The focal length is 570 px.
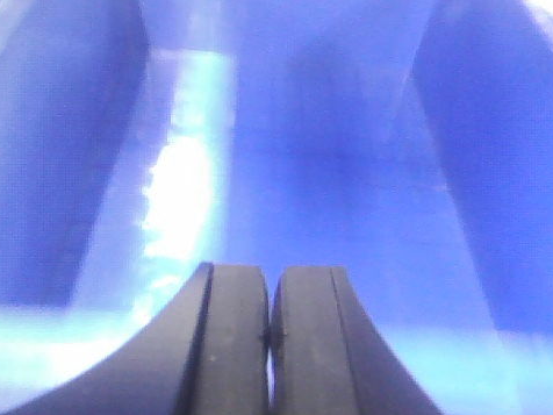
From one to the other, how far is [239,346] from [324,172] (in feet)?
1.33

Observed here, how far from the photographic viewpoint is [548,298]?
351 millimetres

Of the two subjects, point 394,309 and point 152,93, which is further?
point 152,93

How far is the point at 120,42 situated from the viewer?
20.98 inches

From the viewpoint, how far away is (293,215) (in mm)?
457

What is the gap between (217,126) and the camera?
52.3 centimetres

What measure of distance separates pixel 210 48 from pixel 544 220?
37.6 centimetres

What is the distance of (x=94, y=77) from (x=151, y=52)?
136 mm

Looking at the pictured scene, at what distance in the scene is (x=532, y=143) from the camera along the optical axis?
377 mm

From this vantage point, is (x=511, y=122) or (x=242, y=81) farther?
(x=242, y=81)

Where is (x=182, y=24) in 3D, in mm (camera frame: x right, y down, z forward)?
(-96, -188, 577)

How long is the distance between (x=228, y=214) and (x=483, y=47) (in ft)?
0.79

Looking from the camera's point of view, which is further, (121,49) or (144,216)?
(121,49)

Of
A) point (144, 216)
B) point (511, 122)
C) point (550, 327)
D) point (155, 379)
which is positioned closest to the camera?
point (155, 379)

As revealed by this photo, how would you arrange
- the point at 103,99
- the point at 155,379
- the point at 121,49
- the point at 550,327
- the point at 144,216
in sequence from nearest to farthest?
the point at 155,379 < the point at 550,327 < the point at 144,216 < the point at 103,99 < the point at 121,49

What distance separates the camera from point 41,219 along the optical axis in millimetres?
369

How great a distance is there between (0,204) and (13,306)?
6.6cm

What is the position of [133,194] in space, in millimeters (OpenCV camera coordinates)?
(-114, -10, 452)

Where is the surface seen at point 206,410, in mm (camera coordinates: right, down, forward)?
(-10, 28, 82)

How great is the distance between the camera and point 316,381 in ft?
0.28

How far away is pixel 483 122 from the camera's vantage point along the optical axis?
1.463 ft

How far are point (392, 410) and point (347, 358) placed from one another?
0.01 metres

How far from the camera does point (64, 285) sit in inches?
15.37
